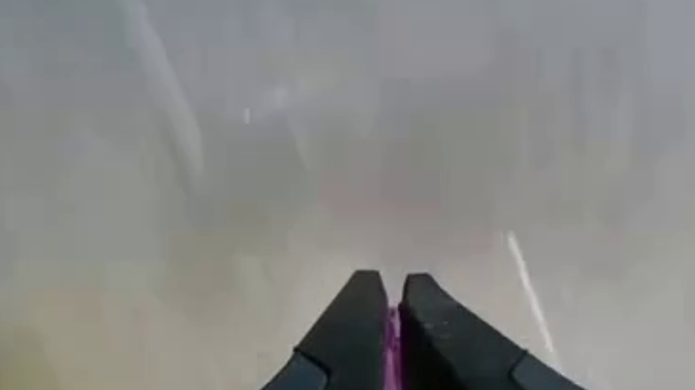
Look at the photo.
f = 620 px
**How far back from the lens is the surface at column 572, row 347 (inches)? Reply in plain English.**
The surface at column 572, row 347 is at a depth of 6.2 inches.

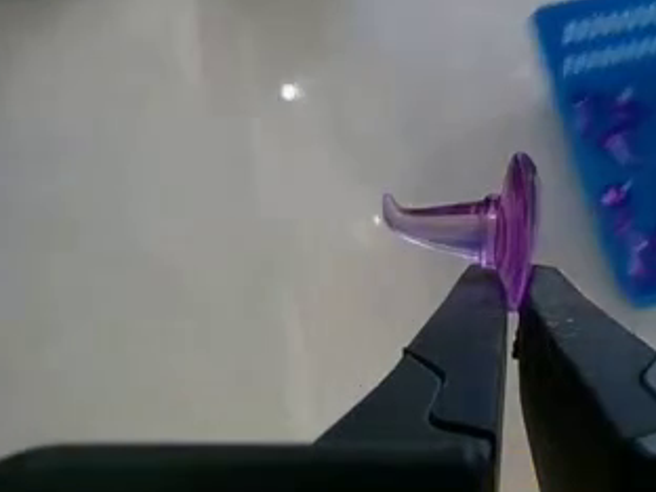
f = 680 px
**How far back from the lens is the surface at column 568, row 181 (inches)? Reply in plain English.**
The surface at column 568, row 181 is at a depth of 13.5 inches.

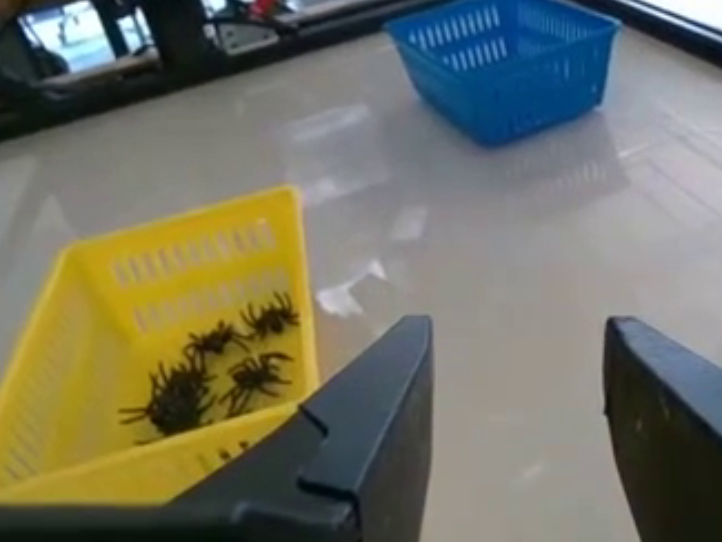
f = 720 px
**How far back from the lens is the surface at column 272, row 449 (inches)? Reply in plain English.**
The surface at column 272, row 449 is at a depth of 2.7 inches.

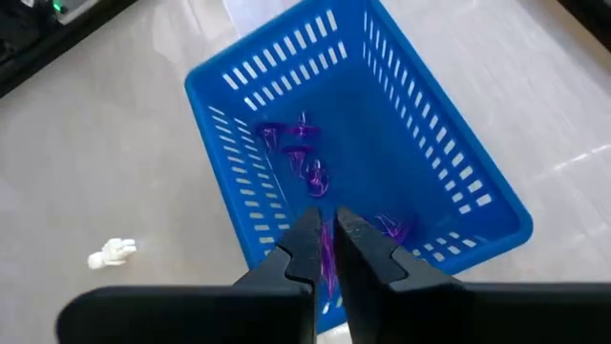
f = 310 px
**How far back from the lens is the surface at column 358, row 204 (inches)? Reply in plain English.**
The surface at column 358, row 204 is at a depth of 7.5 inches.

